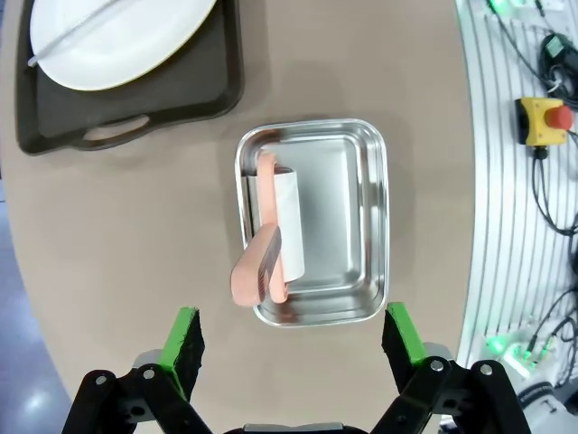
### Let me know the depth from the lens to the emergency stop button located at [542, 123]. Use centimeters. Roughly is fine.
39 cm

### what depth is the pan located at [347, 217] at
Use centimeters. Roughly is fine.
33 cm

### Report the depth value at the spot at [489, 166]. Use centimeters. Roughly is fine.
47 cm

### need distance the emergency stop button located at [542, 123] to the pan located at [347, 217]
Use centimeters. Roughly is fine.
38 cm

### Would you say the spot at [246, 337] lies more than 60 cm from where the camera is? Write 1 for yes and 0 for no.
0

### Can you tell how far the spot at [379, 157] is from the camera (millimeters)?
269 mm

